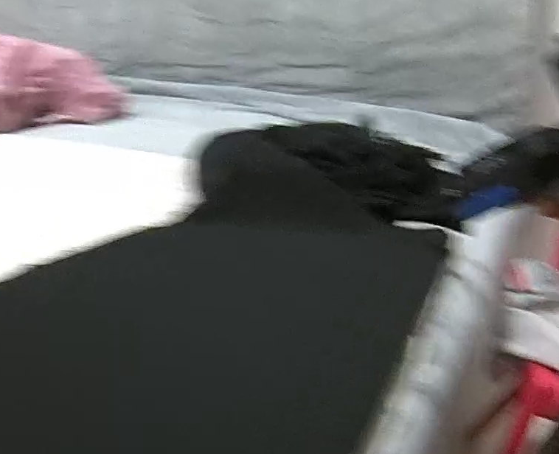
Operator: Is the point at (x=411, y=179) further away from the camera than the point at (x=423, y=319)? True or false?
Robot: True.
Operator: Is the point at (x=181, y=116) further away from the camera than the point at (x=466, y=181)? True or false?
Robot: True.
Operator: What's the distance to the point at (x=213, y=157) from the camera position? Roughly is fine.
Robot: 61 centimetres from the camera.
Operator: What margin of depth does the point at (x=378, y=340) have over the point at (x=80, y=389)? Roughly is fine.
Robot: Something like 8 centimetres.
Operator: dist the point at (x=466, y=181) to the point at (x=181, y=116)? Roughly is fine.
Robot: About 84 centimetres, straight-line.
